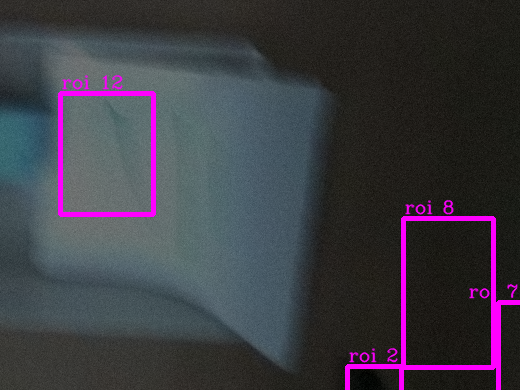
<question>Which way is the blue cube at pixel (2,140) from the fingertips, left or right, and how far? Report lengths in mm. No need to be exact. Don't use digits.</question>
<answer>left: one hundred sixty-five millimetres</answer>
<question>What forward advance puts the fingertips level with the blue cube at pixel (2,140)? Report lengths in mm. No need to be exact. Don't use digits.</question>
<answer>three hundred seventy-six millimetres</answer>
